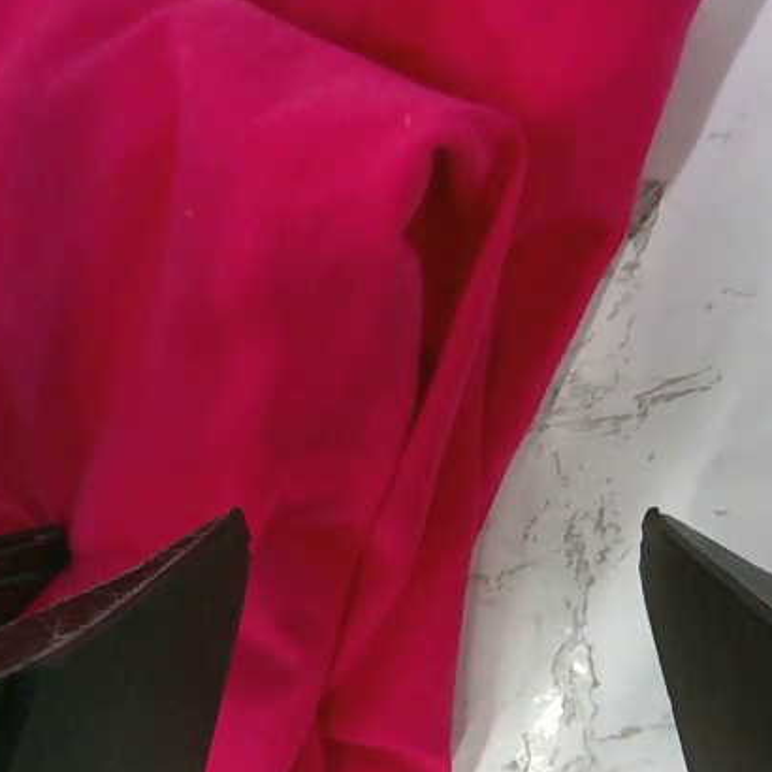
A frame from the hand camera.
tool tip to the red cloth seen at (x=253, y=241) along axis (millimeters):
40
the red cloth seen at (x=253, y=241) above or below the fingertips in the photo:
above
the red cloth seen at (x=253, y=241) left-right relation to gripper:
left
